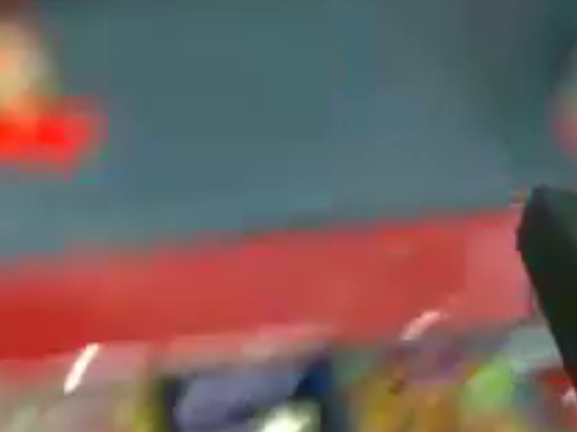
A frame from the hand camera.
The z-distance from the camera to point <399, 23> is 16 inches.
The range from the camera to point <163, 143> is 13 inches.
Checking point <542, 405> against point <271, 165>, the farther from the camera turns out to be point <542, 405>.
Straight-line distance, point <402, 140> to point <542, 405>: 18 inches.
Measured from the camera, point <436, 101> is 14 inches away.
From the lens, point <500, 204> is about 13 inches away.
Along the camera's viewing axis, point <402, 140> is 13 inches out.
